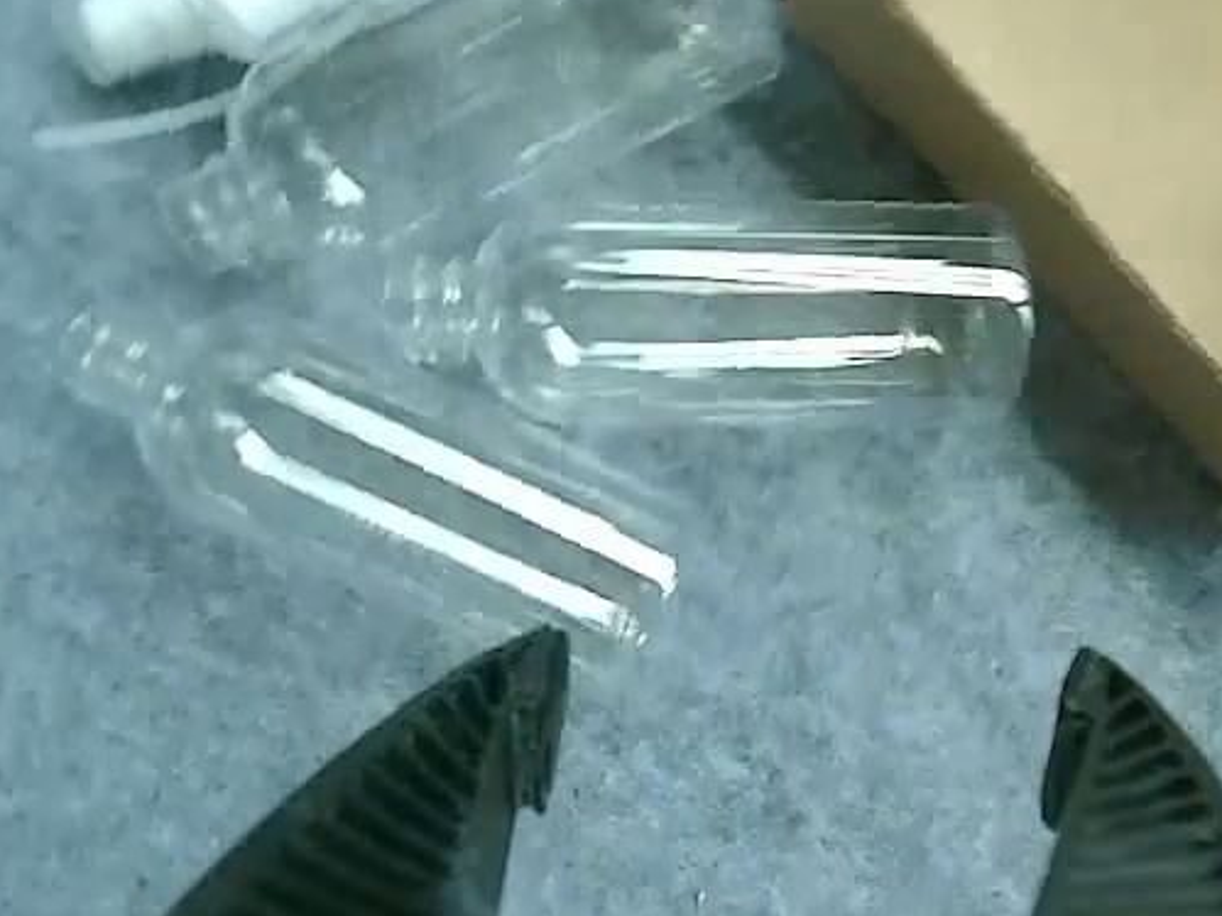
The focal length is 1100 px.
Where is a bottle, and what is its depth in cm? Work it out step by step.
Position in the image: (390, 478)
Edge pixels: (66, 338), (666, 599)
Apparent size = sqrt((666 - 66)^2 + (599 - 338)^2) = 654 px
Actual size ≈ 12.6 cm
Depth = focal length * actual size / apparent size = 1100 * 12.6 / 654 = 21.2 cm
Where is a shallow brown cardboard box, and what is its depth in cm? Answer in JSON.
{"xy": [1142, 57], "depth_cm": 22.5}
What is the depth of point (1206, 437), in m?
0.214
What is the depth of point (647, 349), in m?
0.220
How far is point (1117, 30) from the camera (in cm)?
22.4
